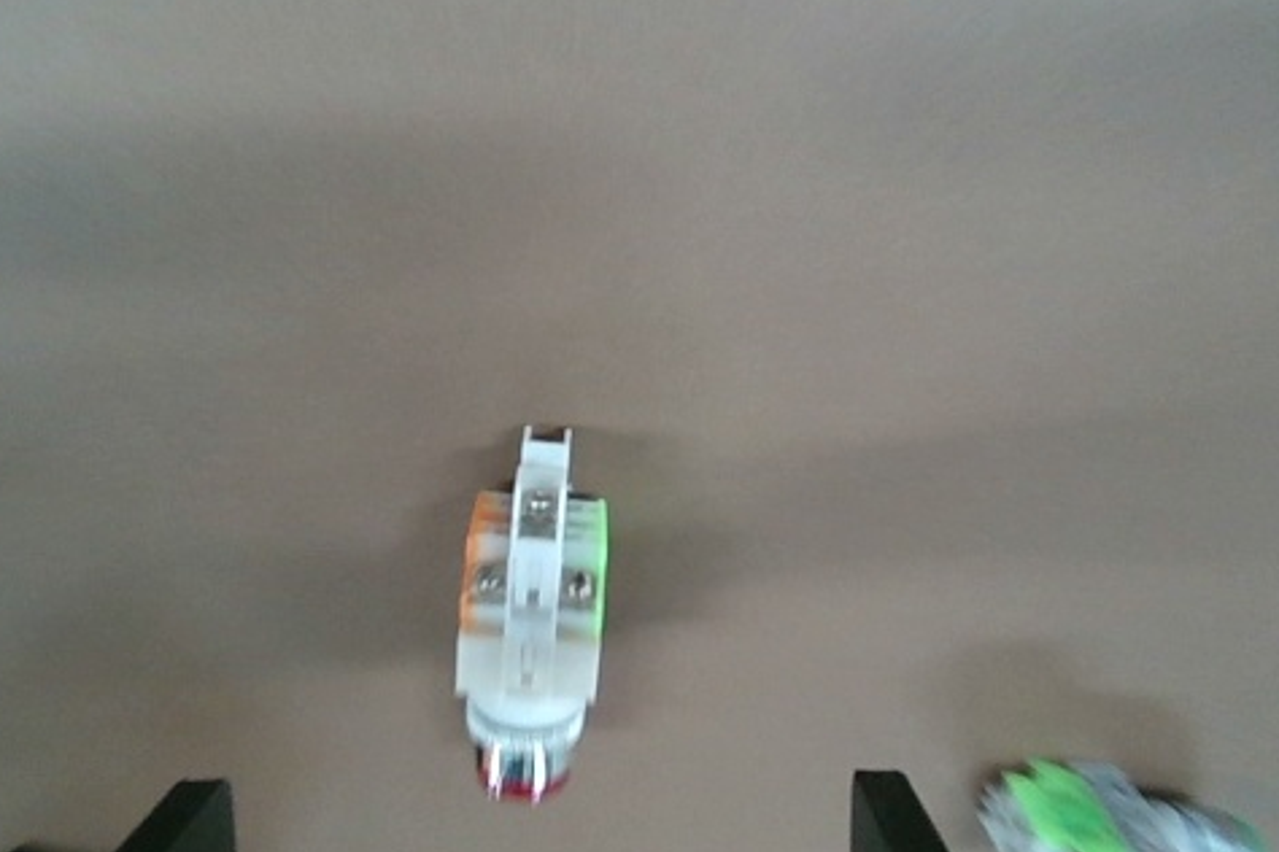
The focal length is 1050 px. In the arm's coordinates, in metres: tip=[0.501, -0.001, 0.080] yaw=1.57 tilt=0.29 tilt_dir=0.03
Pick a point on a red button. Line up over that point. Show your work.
Red button: pixel (522, 791)
Where the gripper would land: (561, 609)
Gap right in the image ≈ -0.010 m
Gap up in the image ≈ -0.048 m
Image right, in the arm's axes = (cos(yaw), sin(yaw)) = (cos(1.57), sin(1.57)) = (0.001, 1.000)
Image up, in the arm's axes = (-sin(yaw), cos(yaw)) = (-1.000, 0.001)
Move = gap right × image right + gap up × image up = -0.010 × (0.001, 1.000) + (-0.048) × (-1.000, 0.001) = (0.048, -0.010) m
New position = tip + move = (0.501, -0.001) + (0.048, -0.010) = (0.549, -0.011) m
Distance to move = √(0.048² + (-0.010)²) = 0.049 m
Lined up already (within 0.02 m)? 0.049 ≥ 0.02, so no
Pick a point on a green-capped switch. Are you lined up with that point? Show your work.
Green-capped switch: pixel (1115, 850)
Where the gripper would land: (561, 609)
Gap right in the image ≈ 0.130 m
Gap up in the image ≈ -0.076 m
Image right, in the arm's axes = (cos(yaw), sin(yaw)) = (cos(1.57), sin(1.57)) = (0.001, 1.000)
Image up, in the arm's axes = (-sin(yaw), cos(yaw)) = (-1.000, 0.001)
Move = gap right × image right + gap up × image up = 0.130 × (0.001, 1.000) + (-0.076) × (-1.000, 0.001) = (0.076, 0.130) m
New position = tip + move = (0.501, -0.001) + (0.076, 0.130) = (0.577, 0.129) m
Distance to move = √(0.076² + 0.130²) = 0.151 m
Lined up (within 0.02 m)? 0.151 ≥ 0.02, so no
